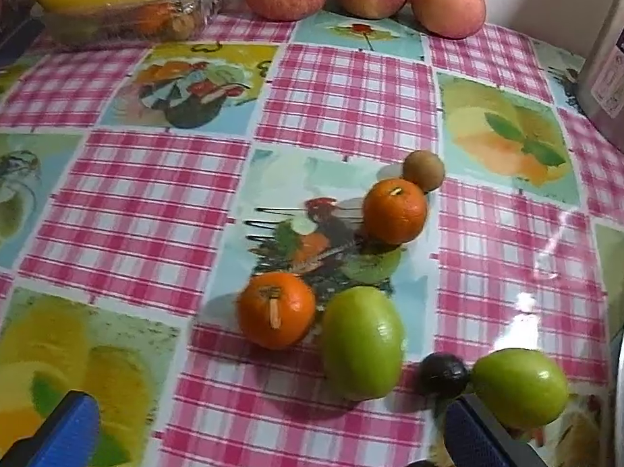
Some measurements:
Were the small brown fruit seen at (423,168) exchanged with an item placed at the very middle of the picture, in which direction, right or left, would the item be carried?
right
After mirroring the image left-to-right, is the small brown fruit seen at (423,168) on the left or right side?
left
